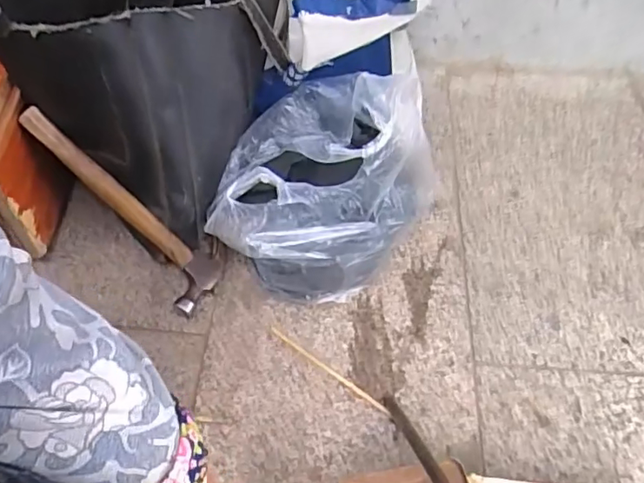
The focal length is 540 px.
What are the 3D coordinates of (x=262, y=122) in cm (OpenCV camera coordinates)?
(-7.5, -14.8, 67.8)

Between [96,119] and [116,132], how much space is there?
24mm

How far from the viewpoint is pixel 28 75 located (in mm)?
546

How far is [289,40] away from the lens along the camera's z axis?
0.804 metres

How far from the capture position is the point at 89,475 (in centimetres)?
24.6

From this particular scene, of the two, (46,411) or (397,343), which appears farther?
(397,343)

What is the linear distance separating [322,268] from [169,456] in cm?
34.2

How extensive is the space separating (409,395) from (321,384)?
9.5cm

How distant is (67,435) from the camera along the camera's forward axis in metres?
0.241

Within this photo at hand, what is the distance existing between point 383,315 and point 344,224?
0.404 feet

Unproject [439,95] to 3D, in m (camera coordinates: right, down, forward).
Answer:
(0.187, -0.233, 0.880)

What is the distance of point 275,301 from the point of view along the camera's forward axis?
65.2 cm

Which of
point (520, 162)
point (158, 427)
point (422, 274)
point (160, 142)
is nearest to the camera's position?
point (158, 427)

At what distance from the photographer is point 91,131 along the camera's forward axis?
59.8 centimetres

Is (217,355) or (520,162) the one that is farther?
(520,162)

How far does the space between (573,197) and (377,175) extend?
0.335 meters

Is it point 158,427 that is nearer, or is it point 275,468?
point 158,427

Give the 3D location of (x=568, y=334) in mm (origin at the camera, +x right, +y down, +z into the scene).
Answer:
(280, 106, 629)

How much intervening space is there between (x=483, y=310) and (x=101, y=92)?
484 mm

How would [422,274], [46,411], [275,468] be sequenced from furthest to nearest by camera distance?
1. [422,274]
2. [275,468]
3. [46,411]

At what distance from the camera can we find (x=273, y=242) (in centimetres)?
59.3

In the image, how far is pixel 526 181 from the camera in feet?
2.525

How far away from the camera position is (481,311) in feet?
2.117
